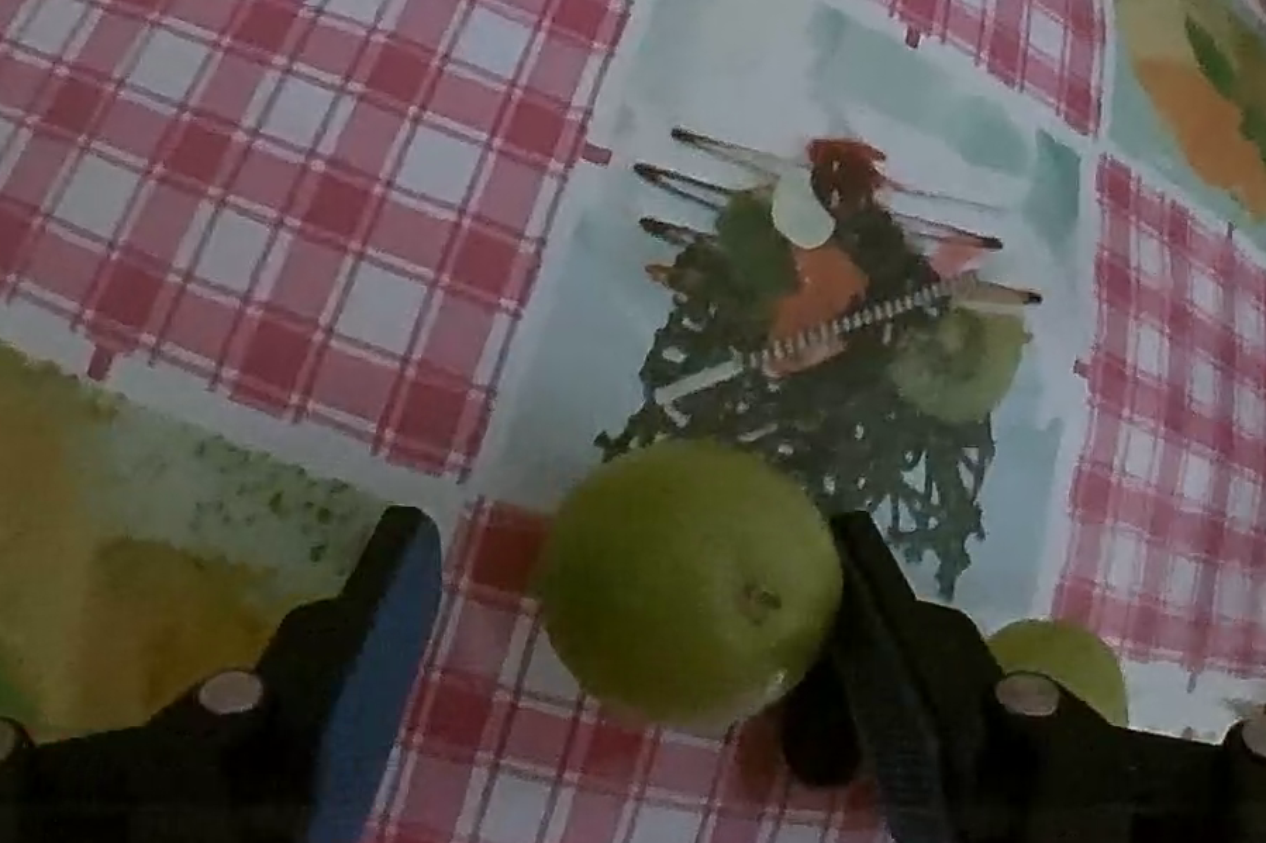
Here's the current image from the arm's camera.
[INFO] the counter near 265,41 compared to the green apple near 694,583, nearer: green apple
